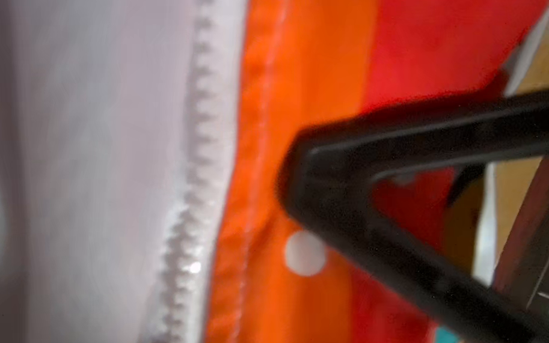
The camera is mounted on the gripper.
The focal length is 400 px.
quick q: the point at [365, 209] under 170 millimetres from the cam?
A: Yes B: No
Answer:
A
What depth would a depth sensor at the camera report for the point at [409, 62]?
A: 42 millimetres B: 85 millimetres
Answer:
B
So how far away from us is the point at [195, 306] in this picture?
A: 273 millimetres B: 145 millimetres C: 40 millimetres D: 77 millimetres
Answer:
D
So how far away from us is the point at [267, 332] in this picture?
A: 86 millimetres B: 50 millimetres
Answer:
A
The point at [366, 240] — depth?
A: 37 millimetres B: 160 millimetres C: 77 millimetres
Answer:
C
